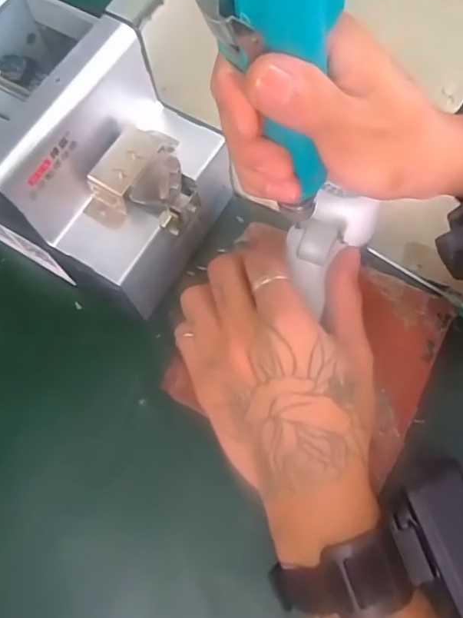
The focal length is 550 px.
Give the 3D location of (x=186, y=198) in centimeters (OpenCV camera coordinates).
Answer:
(-2.9, -7.2, 34.9)

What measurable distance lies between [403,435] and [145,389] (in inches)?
6.71

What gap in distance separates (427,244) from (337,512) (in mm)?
214

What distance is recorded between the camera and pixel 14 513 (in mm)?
363

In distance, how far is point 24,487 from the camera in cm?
36.8

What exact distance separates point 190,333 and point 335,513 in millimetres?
122

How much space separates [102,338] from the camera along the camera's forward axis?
0.396 meters

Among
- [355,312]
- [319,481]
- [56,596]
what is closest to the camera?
[319,481]

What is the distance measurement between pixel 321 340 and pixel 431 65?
298 millimetres

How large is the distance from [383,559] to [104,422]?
197 millimetres

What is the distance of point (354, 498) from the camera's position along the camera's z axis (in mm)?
273

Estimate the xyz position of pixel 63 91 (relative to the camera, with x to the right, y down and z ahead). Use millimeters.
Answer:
(-91, -118, 290)

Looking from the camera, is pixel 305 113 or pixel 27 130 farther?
pixel 27 130

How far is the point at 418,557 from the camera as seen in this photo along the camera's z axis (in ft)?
0.906

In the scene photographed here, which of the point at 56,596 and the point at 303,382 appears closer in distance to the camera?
the point at 303,382

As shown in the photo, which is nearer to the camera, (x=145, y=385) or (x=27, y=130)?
(x=27, y=130)

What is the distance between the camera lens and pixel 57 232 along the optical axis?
33.1 centimetres

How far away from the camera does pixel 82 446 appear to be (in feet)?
1.224

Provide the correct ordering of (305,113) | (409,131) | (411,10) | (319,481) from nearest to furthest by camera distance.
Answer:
(305,113) → (409,131) → (319,481) → (411,10)

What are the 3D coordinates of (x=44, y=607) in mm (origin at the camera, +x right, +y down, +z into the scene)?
(-111, 176, 343)

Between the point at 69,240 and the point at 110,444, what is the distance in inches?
5.42

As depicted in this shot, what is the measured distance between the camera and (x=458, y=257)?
291 millimetres

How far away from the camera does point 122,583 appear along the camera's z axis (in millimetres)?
345
